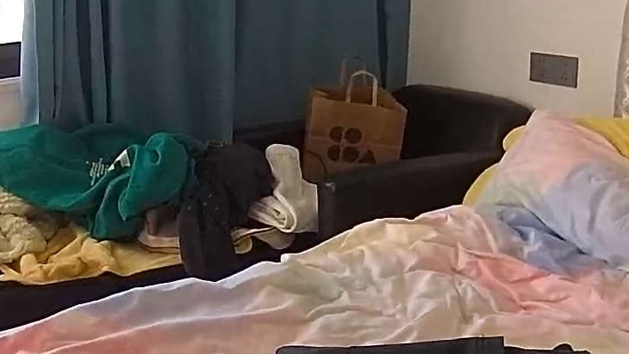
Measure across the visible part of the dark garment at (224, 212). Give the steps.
True size ≈ 16.6 cm
Opposite edges: (183, 197), (248, 221)
Size in pixels = √((248 - 183)² + (221 - 197)²) = 69 px
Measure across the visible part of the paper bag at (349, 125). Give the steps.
True size ≈ 29.6 cm
Opposite edges: (306, 120), (403, 132)
Size in pixels = √((403 - 306)² + (132 - 120)²) = 98 px
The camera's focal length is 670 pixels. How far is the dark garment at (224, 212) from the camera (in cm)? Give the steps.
Depth = focal length × true size / size in pixels = 670 × 16.6 / 69 = 161.2 cm
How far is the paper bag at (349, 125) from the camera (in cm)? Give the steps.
Depth = focal length × true size / size in pixels = 670 × 29.6 / 98 = 202.4 cm
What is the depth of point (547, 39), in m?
1.79
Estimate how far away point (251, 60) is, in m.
2.06
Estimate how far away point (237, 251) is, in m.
1.54
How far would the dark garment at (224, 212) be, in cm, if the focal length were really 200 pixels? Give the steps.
Depth = focal length × true size / size in pixels = 200 × 16.6 / 69 = 48.1 cm
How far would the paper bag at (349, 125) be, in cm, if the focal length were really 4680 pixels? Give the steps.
Depth = focal length × true size / size in pixels = 4680 × 29.6 / 98 = 1413.6 cm
